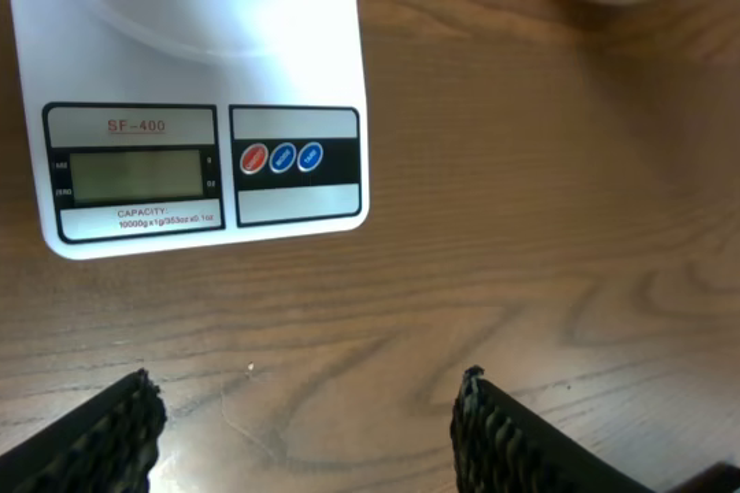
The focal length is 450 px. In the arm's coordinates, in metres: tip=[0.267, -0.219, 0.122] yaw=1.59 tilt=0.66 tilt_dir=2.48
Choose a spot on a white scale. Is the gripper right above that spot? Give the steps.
White scale: at (193, 96)
Going straight down, the gripper lands at: (189, 326)
Error right in the picture ≈ -0.006 m
Error up in the picture ≈ 0.102 m
Picture right, in the arm's axes = (cos(yaw), sin(yaw)) = (cos(1.59), sin(1.59)) = (-0.019, 1.000)
Picture up, in the arm's axes = (-sin(yaw), cos(yaw)) = (-1.000, -0.019)
Move = error right · picture right + error up · picture up = -0.006 · (-0.019, 1.000) + 0.102 · (-1.000, -0.019) = (-0.102, -0.008) m
Goal = tip + move = (0.267, -0.219) + (-0.102, -0.008) = (0.165, -0.227) m
Distance to move = √((-0.102)² + (-0.008)²) = 0.102 m
Lined up (within 0.02 m)? 0.102 ≥ 0.02, so no
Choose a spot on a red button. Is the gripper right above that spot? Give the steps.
Red button: at (255, 156)
Going straight down, the gripper lands at: (189, 326)
Error right in the picture ≈ 0.024 m
Error up in the picture ≈ 0.081 m
Picture right, in the arm's axes = (cos(yaw), sin(yaw)) = (cos(1.59), sin(1.59)) = (-0.019, 1.000)
Picture up, in the arm's axes = (-sin(yaw), cos(yaw)) = (-1.000, -0.019)
Move = error right · picture right + error up · picture up = 0.024 · (-0.019, 1.000) + 0.081 · (-1.000, -0.019) = (-0.081, 0.022) m
Goal = tip + move = (0.267, -0.219) + (-0.081, 0.022) = (0.186, -0.197) m
Distance to move = √((-0.081)² + 0.022²) = 0.084 m
Lined up (within 0.02 m)? 0.084 ≥ 0.02, so no
